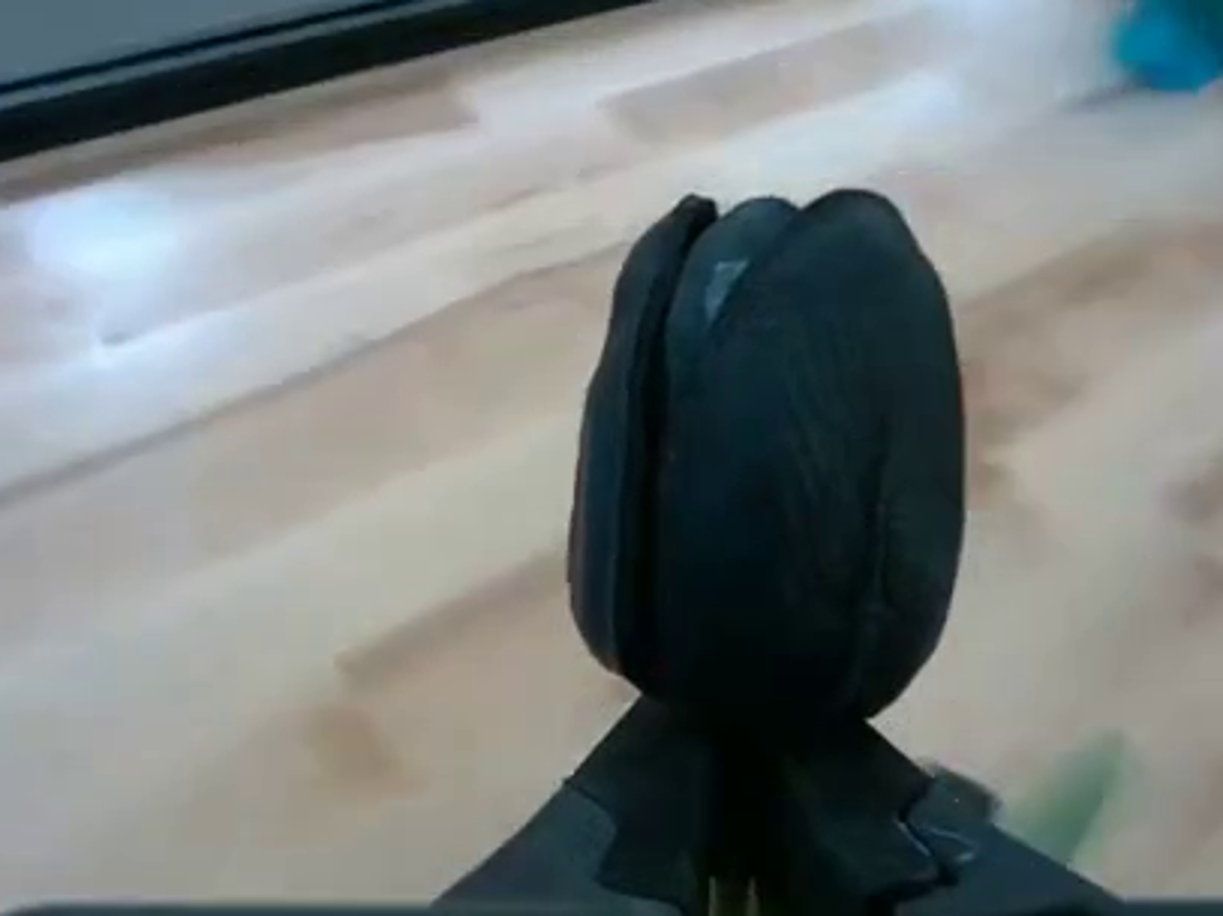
To grasp the black tulip at (764, 533), the gripper must open about 3.7 cm.
Measured from the camera, the black tulip at (764, 533) is 8.8 cm away.
